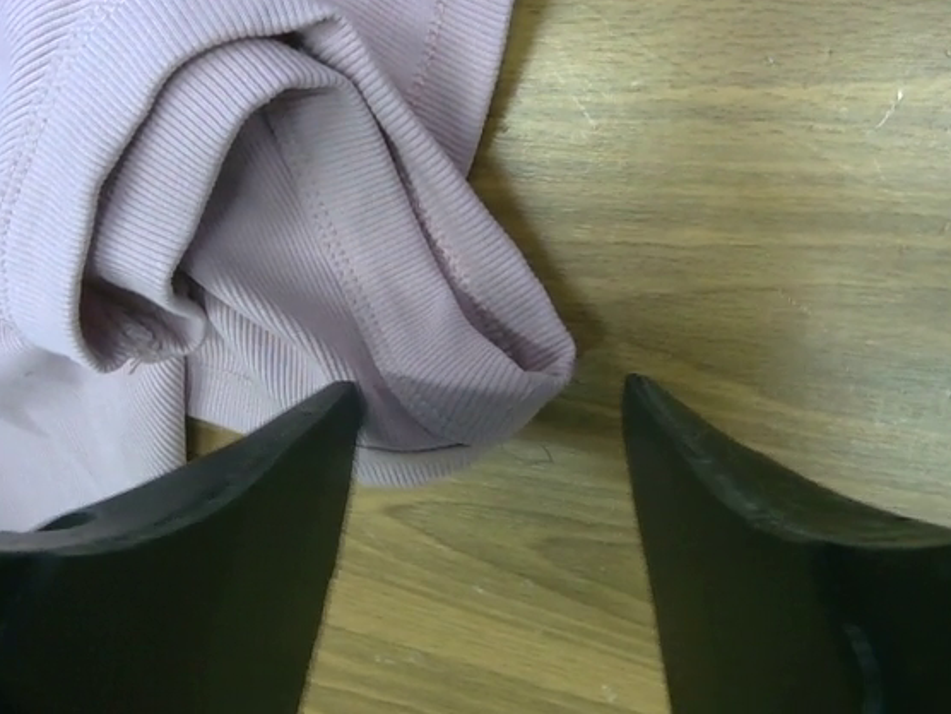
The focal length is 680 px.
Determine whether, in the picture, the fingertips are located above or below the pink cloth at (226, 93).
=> below
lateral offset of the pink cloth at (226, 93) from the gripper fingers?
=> 0.049 meters to the left
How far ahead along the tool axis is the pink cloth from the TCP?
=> roughly 0.032 meters
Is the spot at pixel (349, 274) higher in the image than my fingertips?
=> yes
